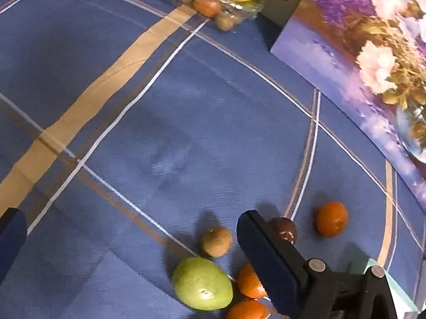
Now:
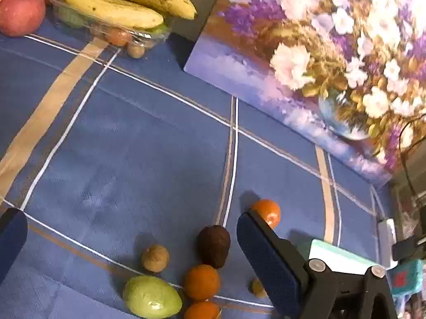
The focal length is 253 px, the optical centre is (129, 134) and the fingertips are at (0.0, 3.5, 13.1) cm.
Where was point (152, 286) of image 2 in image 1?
[208, 272]
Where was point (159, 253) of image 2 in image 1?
[223, 236]
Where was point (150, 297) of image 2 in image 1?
[204, 284]
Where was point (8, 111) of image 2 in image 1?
[84, 60]
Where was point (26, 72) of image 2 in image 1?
[108, 26]
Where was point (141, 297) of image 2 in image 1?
[193, 282]
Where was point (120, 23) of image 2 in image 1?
out of view
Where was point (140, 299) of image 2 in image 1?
[191, 283]
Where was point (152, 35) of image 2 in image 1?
[243, 7]
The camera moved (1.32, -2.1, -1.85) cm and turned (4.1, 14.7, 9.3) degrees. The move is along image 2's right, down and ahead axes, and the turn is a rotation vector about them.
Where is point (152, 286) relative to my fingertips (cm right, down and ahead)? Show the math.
In image 1: (208, 272)
Lens distortion: too large to triangulate
Depth ~ 17.7 cm
Right of the camera ~ 1.9 cm
Down from the camera ~ 12.2 cm
From the fingertips = (right, down, depth) - fingertips = (1.9, 12.2, 17.7) - (0.0, 3.5, 13.1) = (1.9, 8.7, 4.6) cm
Would the fingertips close on that exact spot? no
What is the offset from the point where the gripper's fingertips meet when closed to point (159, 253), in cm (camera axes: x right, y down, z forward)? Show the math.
In image 1: (223, 236)
Lens distortion: too large to triangulate
Depth ~ 20.4 cm
Right of the camera ~ 2.7 cm
Down from the camera ~ 10.4 cm
From the fingertips = (right, down, depth) - fingertips = (2.7, 10.4, 20.4) - (0.0, 3.5, 13.1) = (2.7, 6.9, 7.3) cm
Would the fingertips close on that exact spot? no
